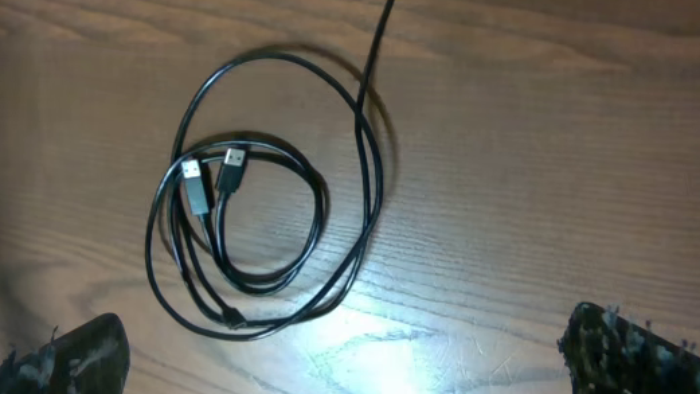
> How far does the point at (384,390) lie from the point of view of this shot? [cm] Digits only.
31.1
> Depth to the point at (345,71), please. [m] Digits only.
0.289
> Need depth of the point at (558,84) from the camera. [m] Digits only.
0.264
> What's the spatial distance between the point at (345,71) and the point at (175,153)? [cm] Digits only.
14.0
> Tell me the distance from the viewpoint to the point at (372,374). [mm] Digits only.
312
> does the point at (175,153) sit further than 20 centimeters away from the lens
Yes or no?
yes
